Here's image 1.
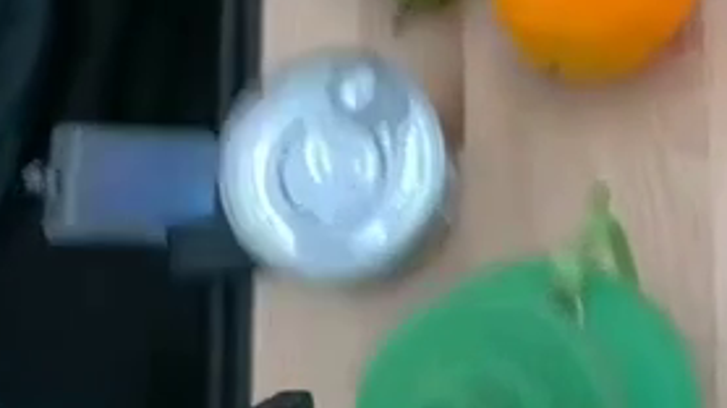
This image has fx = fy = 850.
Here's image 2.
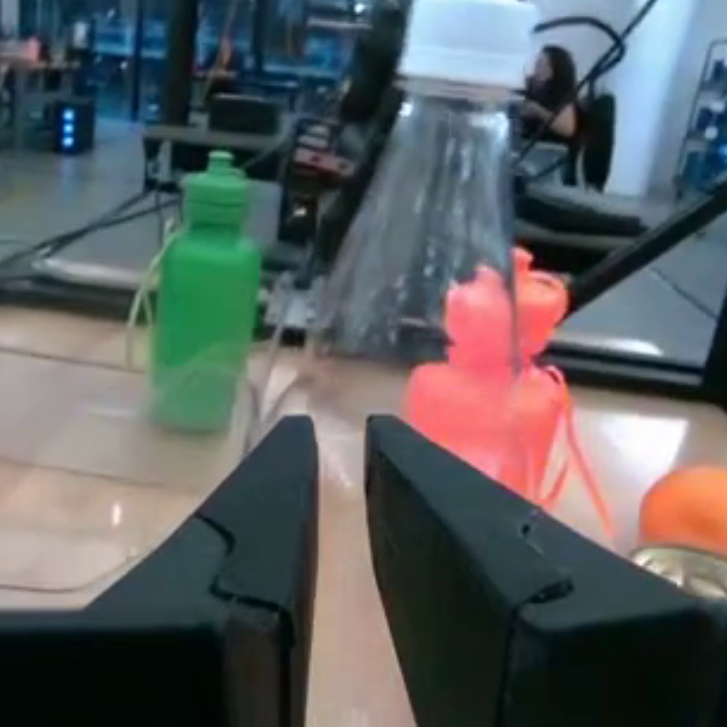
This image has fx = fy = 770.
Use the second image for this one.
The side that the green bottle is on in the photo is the left.
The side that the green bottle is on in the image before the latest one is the right.
